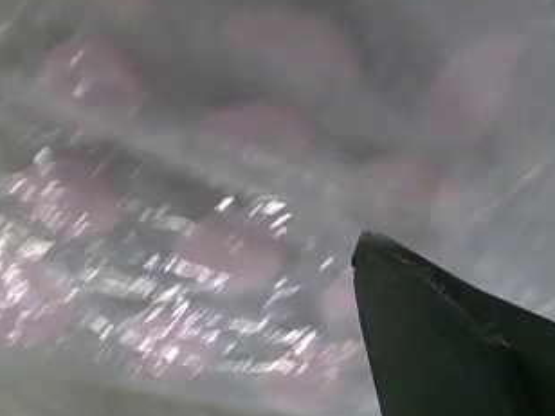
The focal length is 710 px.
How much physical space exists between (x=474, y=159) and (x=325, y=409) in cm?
10.0

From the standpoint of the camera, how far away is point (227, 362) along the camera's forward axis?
0.722 feet

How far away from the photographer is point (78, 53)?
0.155 metres

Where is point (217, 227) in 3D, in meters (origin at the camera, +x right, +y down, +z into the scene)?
(-0.016, 0.005, 0.188)

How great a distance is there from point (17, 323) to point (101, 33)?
9.8cm

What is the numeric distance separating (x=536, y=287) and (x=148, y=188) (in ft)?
0.363

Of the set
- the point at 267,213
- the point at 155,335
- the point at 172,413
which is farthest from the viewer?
the point at 172,413

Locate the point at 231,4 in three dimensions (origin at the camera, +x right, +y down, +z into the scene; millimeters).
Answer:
(-10, -44, 152)

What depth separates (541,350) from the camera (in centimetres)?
9.0

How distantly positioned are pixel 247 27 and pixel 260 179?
4.1cm

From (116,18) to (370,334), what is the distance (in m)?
0.085

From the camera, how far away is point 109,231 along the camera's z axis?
0.187 m

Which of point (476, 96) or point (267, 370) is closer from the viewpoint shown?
point (476, 96)

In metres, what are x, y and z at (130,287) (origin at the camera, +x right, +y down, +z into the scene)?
(-0.042, 0.023, 0.199)

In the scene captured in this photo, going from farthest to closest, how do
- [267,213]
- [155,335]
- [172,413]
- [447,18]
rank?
[172,413] > [155,335] > [267,213] > [447,18]

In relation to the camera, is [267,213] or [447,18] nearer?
[447,18]

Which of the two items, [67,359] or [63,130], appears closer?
[63,130]

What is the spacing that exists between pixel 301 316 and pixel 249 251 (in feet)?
0.095

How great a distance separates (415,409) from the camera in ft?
0.388

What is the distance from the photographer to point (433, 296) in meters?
0.111

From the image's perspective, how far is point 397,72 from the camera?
16.5 cm

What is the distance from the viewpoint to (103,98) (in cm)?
16.3

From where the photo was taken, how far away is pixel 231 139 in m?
0.172
